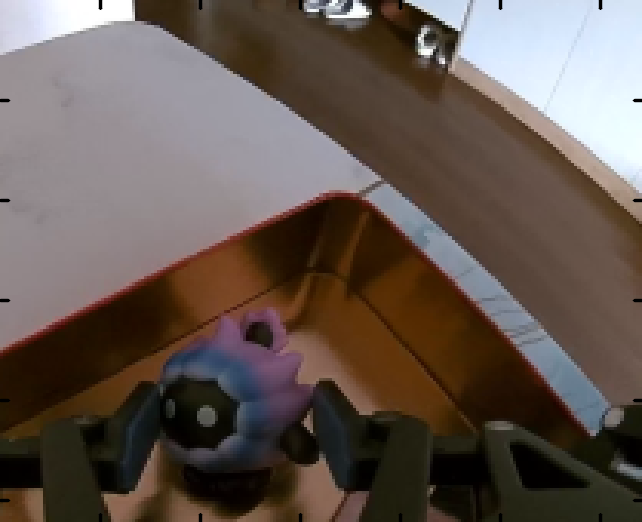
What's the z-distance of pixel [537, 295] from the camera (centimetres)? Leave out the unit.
130
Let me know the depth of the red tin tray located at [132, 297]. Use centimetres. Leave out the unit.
17
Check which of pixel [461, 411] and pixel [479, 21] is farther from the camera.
pixel [479, 21]
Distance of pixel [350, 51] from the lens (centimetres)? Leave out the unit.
192
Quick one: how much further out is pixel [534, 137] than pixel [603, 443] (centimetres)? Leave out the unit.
163
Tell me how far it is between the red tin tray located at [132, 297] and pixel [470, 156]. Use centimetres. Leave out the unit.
158
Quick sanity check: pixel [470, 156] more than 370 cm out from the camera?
no
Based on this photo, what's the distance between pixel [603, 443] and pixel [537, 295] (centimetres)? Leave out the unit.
127
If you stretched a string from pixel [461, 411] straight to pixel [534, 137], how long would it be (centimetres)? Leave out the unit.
179
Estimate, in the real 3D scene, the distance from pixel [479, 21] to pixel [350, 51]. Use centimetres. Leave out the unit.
53
